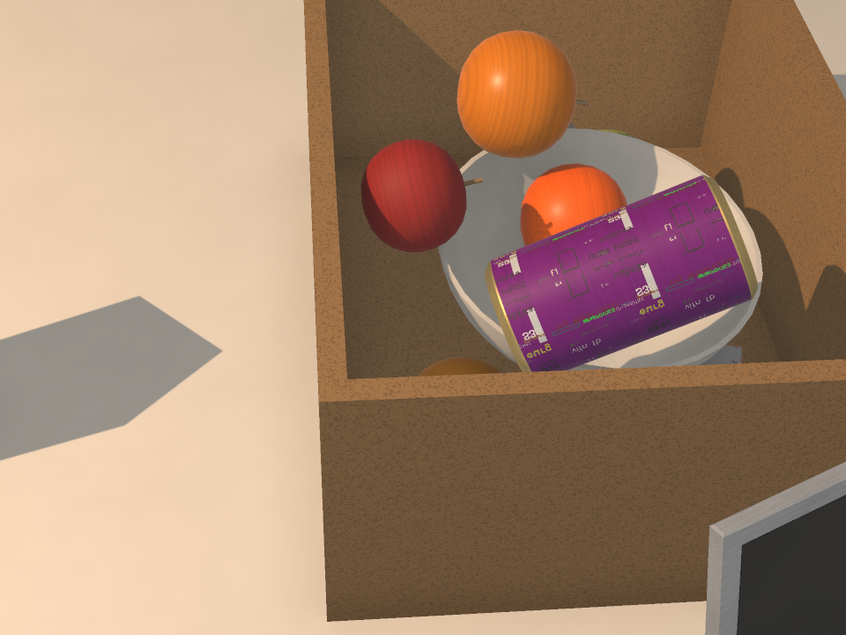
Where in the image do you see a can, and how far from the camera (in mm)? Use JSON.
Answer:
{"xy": [621, 278], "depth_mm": 647}

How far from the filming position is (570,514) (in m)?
0.658

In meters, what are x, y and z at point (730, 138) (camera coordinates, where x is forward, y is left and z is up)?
(0.930, -0.210, 0.122)

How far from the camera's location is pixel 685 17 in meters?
0.921

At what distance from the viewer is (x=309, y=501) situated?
2.497 feet

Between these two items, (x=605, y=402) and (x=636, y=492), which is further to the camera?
(x=636, y=492)

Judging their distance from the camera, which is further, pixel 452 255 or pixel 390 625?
pixel 452 255

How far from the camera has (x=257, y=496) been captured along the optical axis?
2.500 ft

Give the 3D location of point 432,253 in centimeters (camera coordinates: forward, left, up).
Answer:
(90.9, -0.6, 4.3)

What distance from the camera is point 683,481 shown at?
2.122ft

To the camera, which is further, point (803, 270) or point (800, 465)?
point (803, 270)

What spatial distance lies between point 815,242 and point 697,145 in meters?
0.237

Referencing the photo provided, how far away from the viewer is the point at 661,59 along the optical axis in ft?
3.097

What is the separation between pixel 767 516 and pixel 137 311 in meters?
0.481

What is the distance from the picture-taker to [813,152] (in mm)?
777

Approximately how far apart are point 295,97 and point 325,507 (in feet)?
1.564

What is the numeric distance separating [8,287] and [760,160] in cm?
49.1

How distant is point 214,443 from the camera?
78.9cm
